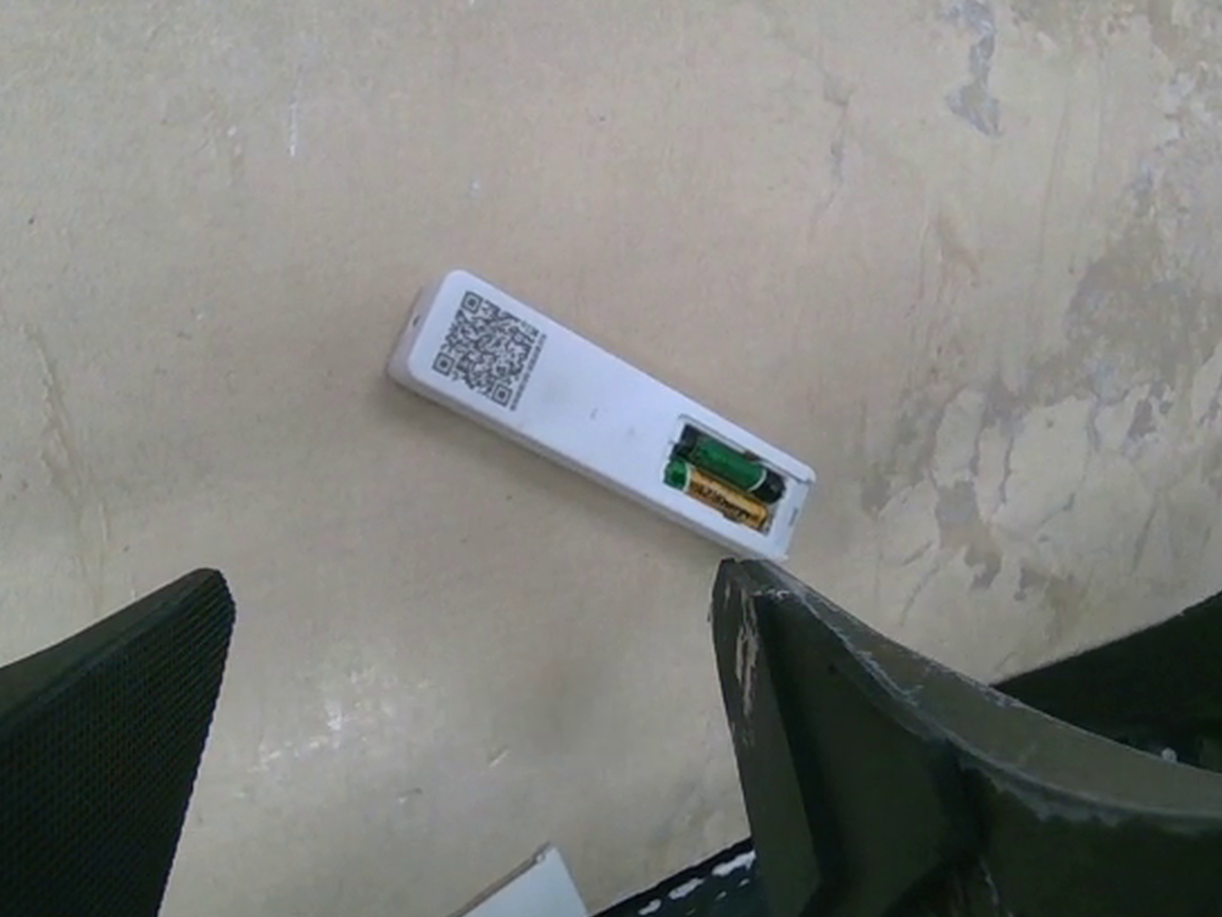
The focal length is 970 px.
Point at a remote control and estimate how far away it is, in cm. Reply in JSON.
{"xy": [591, 410], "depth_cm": 29.2}
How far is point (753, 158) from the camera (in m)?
0.35
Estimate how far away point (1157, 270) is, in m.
0.45
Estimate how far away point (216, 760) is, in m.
0.26
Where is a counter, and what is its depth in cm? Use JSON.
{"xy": [243, 95], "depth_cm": 26.9}
